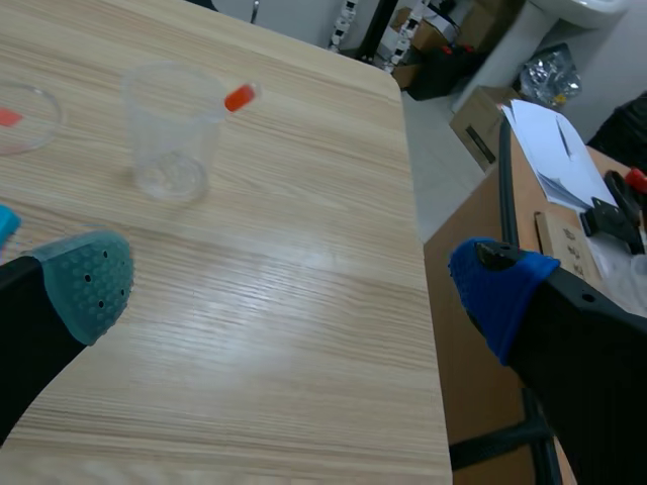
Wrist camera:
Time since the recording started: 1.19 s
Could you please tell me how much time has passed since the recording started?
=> It has been 1.19 seconds since the recording started.
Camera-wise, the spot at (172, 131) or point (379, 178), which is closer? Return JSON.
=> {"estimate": "spot at (172, 131)"}
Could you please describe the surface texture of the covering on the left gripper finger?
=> It is covered in small raised bumps, with a few dark holes.
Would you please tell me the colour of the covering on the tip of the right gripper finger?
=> Bright blue.
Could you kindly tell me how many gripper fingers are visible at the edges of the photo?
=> Two gripper fingers.
